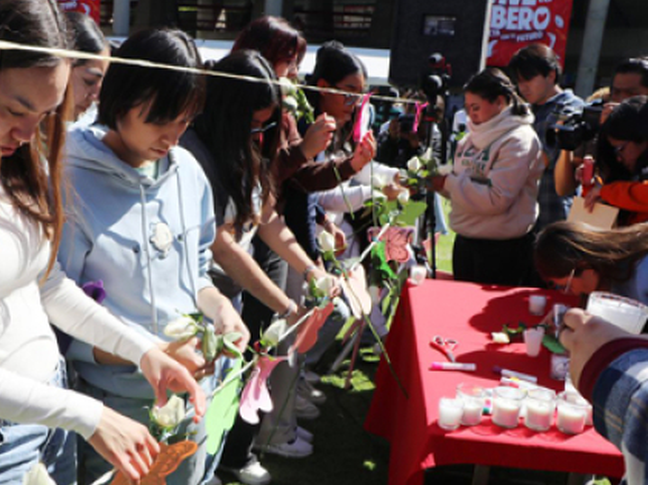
From the look of it, the point at (11, 107) is 1.78 m from the camera.
The white sneaker seen at (290, 448) lies at roughly 3.52 m from the camera.
The picture puts the point at (174, 102) at a depth of 2.15 m.
The black jeans seen at (254, 324) lie at roughly 3.16 m from the camera.
The estimated distance from the black jeans seen at (254, 324) to the white sneaker seen at (290, 448) is 0.57 m.
The point at (6, 70) is at a depth of 1.75 m.
Along the camera's viewing axis, the point at (245, 470) is 3.32 m out.
